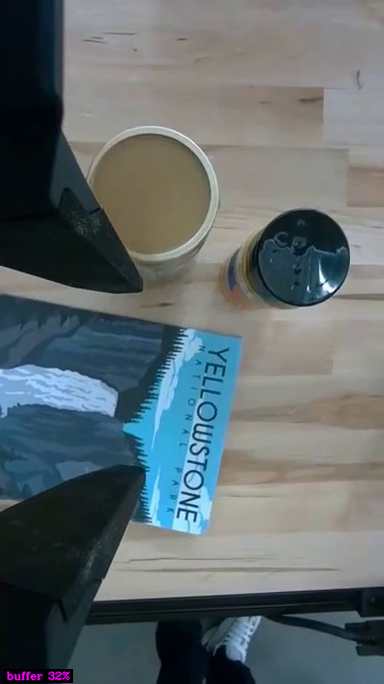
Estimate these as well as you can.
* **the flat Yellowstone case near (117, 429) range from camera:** 0.26 m
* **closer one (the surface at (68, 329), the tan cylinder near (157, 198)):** the tan cylinder near (157, 198)
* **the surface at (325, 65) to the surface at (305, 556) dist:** 0.39 m
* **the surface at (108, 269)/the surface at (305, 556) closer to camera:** the surface at (108, 269)
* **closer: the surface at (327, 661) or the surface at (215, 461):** the surface at (215, 461)
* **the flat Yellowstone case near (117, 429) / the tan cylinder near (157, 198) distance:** 0.18 m
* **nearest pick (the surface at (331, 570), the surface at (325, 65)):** the surface at (325, 65)
